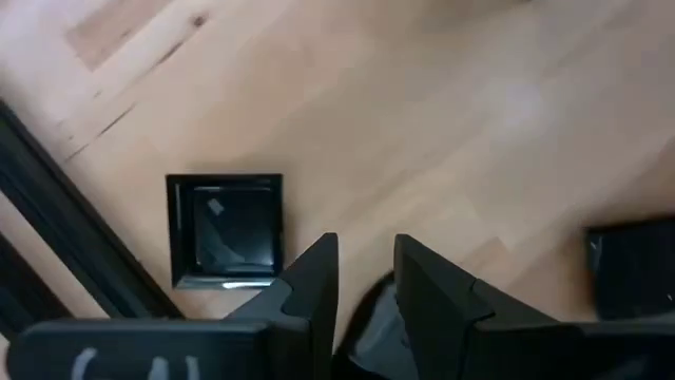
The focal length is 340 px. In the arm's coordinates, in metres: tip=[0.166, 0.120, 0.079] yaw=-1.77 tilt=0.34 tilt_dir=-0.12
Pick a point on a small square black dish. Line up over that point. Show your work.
Small square black dish: pixel (226, 215)
Where the gripper would land: (362, 225)
Error right in the image: about -0.075 m
Error up in the image: about 0.005 m
Image right, in the arm's axes = (cos(yaw), sin(yaw)) = (cos(-1.77), sin(-1.77)) = (-0.198, -0.980)
Image up, in the arm's axes = (-sin(yaw), cos(yaw)) = (0.980, -0.198)
Move = error right * image right + error up * image up = -0.075 * (-0.198, -0.980) + 0.005 * (0.980, -0.198) = (0.020, 0.073) m
Goal = tip + move = (0.166, 0.120) + (0.020, 0.073) = (0.186, 0.193) m
Distance to move = sqrt(0.020^2 + 0.073^2) = 0.076 m
Lined up before moving (within 0.02 m)? 0.076 >= 0.02, so no
